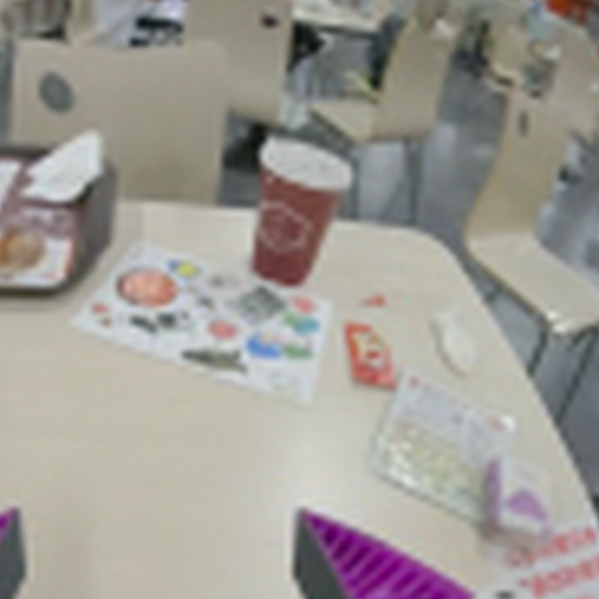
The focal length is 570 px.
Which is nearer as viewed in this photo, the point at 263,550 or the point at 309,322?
the point at 263,550

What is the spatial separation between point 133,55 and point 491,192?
988 millimetres

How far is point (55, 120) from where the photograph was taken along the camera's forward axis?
78.2cm

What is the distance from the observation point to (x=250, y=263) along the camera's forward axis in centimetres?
58.5

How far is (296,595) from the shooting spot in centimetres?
32.3

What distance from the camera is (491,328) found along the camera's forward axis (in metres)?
0.624

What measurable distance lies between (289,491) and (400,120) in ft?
5.807

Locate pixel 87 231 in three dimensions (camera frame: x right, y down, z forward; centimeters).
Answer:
(-20.4, -6.8, 52.4)

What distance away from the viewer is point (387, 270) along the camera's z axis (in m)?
0.661

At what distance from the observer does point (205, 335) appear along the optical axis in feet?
1.609

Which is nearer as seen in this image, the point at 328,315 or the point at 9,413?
the point at 9,413

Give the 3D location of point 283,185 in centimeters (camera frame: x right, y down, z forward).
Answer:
(-1.2, -10.3, 51.0)

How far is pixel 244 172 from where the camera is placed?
275.1 cm

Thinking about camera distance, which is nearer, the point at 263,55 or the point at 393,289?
the point at 393,289

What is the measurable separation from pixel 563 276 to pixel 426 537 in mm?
1303

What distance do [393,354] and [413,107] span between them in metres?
1.629

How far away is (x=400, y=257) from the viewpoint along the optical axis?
695 mm

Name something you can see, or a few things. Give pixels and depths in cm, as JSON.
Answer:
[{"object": "red paper cup", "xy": [296, 211], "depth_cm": 52.1}]
